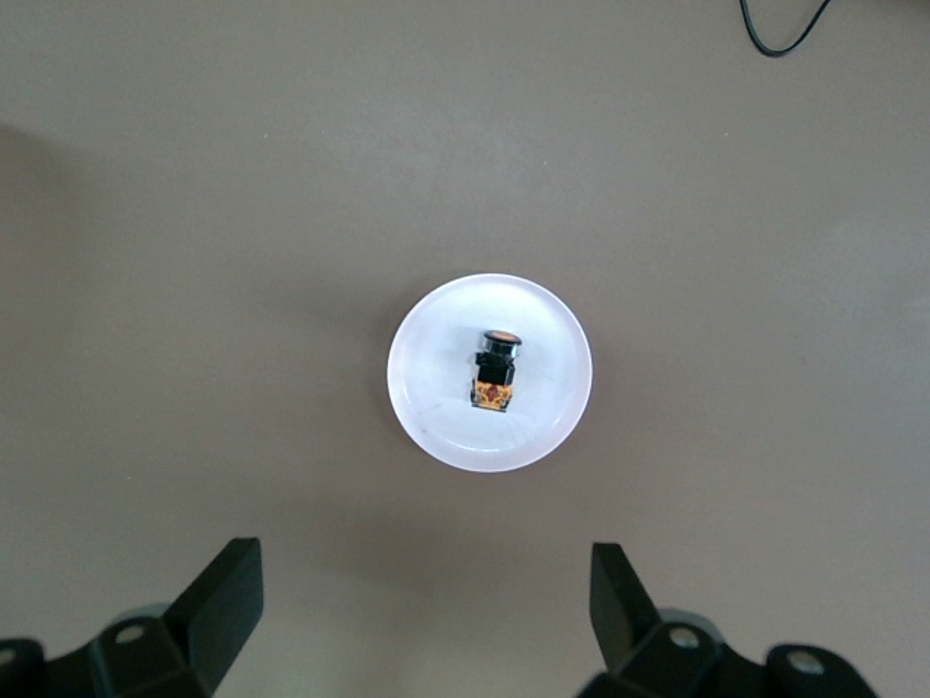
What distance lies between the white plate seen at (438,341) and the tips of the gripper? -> 35.7 cm
